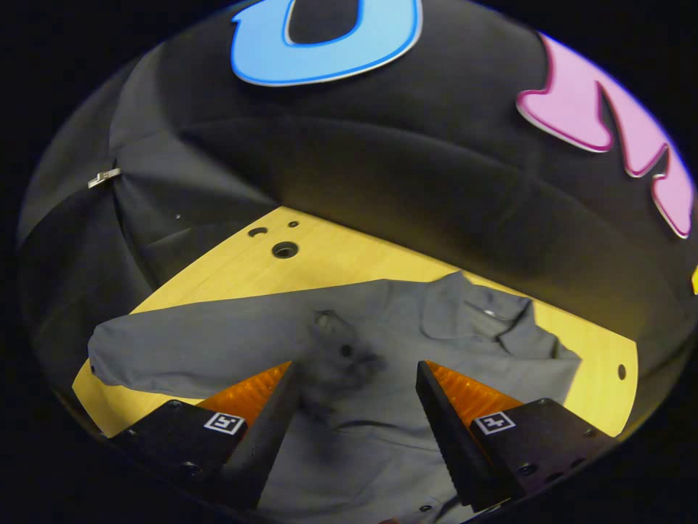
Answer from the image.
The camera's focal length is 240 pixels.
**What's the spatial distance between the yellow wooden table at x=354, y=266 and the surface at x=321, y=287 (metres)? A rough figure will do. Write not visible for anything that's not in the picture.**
0.09 meters.

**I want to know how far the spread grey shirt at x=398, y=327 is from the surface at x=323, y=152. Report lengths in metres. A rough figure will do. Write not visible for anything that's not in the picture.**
0.34 meters.

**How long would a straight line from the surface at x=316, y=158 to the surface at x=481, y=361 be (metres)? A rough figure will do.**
0.46 meters.

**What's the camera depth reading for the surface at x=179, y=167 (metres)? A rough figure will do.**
0.49 meters.

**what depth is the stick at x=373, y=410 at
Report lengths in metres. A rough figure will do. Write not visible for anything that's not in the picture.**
not visible

